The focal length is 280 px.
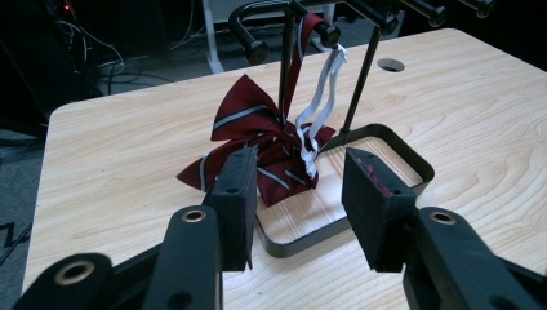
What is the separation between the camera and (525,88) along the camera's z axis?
46.6 centimetres

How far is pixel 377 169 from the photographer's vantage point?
86 millimetres

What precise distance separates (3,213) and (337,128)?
3.876 feet

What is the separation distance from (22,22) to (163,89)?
104.3 centimetres

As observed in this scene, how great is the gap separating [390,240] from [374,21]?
0.516 ft

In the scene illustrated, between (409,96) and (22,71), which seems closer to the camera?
(409,96)

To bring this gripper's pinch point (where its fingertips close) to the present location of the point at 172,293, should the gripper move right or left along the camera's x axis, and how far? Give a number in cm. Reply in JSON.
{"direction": "left", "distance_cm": 2.7}

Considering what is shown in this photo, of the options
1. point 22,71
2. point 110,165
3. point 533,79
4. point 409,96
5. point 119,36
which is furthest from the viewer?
point 119,36

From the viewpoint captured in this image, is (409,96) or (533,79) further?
(533,79)

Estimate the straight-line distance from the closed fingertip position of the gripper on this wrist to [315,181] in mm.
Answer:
171

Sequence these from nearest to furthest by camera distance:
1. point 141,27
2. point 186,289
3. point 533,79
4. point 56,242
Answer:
point 186,289
point 56,242
point 533,79
point 141,27

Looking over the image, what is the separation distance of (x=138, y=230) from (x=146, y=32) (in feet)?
4.707

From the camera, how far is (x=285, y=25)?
201 millimetres

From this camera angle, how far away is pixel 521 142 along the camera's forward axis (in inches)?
14.80

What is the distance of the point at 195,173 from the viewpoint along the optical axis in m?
0.243

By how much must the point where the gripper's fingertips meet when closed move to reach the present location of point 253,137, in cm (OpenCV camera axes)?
(-2.7, -2.2, 12.3)

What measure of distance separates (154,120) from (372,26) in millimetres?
2158

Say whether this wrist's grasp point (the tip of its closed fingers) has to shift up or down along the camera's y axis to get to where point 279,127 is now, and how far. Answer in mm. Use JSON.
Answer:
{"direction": "up", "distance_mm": 31}

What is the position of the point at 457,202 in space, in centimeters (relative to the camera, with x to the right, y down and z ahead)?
(20.3, 5.2, 30.8)

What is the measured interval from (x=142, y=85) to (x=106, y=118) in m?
1.259

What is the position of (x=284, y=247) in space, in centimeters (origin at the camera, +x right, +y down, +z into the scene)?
(0.9, 7.9, 24.2)

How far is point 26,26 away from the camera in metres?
1.047

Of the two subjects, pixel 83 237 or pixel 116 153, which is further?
pixel 116 153

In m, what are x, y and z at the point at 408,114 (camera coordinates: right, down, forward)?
(0.198, -0.061, 0.412)

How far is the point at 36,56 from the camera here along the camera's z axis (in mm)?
1123

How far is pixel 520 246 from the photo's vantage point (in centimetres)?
27.5

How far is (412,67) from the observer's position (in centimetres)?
50.2
